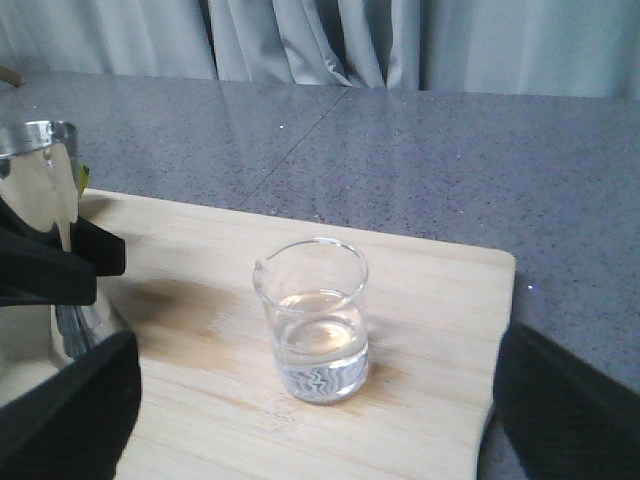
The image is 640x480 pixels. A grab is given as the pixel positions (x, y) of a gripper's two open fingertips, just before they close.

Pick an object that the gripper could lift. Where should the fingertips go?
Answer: [[238, 329], [393, 309]]

